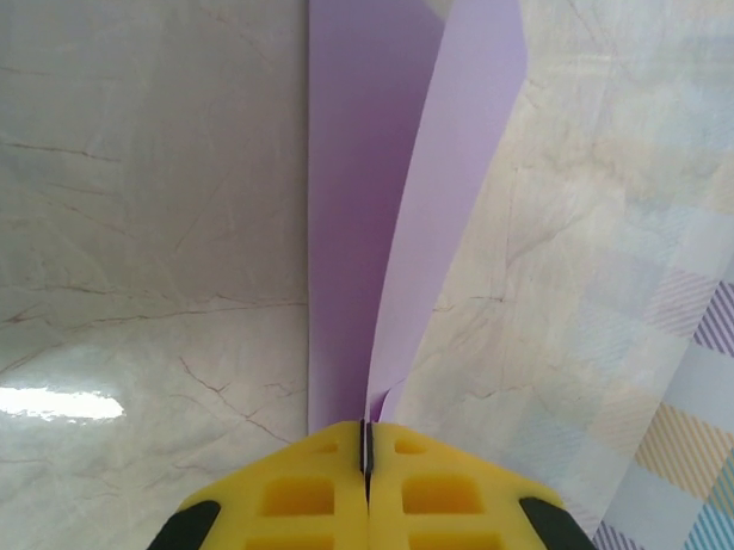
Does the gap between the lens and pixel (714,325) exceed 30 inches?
no
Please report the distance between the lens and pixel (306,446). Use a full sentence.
Along the camera's viewing axis, pixel (306,446) is 3.1 inches out.
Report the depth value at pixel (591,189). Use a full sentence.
From the lens, pixel (591,189) is about 9.0 inches away.
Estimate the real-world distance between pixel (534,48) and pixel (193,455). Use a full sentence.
The real-world distance between pixel (534,48) and pixel (193,455) is approximately 6.6 inches.
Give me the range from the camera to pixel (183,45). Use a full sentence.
Relative to the camera, pixel (183,45) sits at a depth of 3.5 inches.
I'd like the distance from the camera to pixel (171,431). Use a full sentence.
The distance between the lens and pixel (171,431) is 4.5 inches.
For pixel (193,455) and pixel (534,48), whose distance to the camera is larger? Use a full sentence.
Ranking pixel (193,455) and pixel (534,48) by depth, the farther comes out as pixel (534,48).
